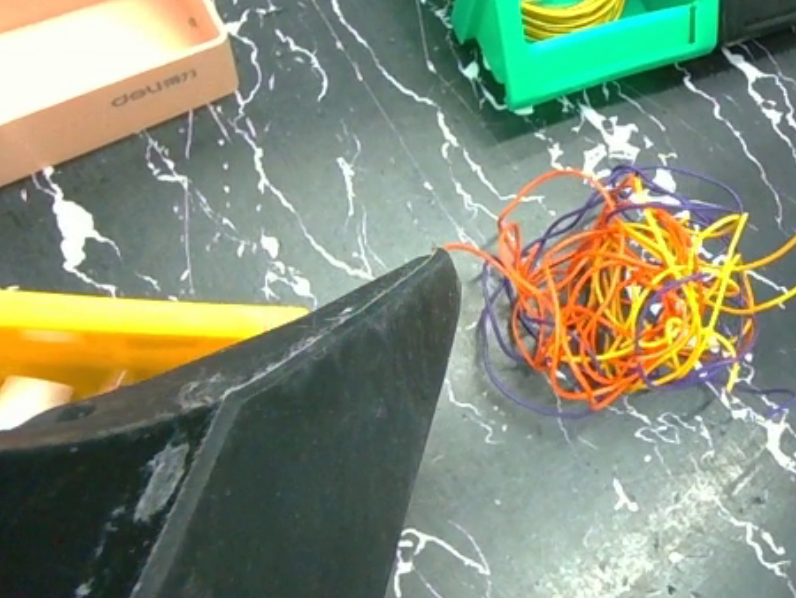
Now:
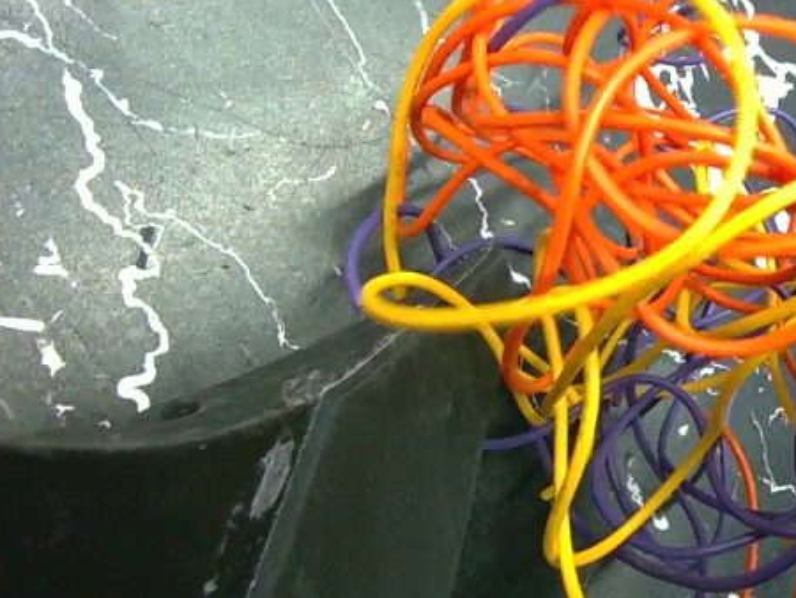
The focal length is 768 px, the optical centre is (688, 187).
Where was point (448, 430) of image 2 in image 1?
on the gripper
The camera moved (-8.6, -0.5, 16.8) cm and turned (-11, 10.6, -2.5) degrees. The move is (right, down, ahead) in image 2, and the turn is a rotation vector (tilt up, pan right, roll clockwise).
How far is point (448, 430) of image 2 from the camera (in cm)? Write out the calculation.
Match in image 1: it moves with the camera, so can't triangulate
Estimated depth ~ 11.3 cm
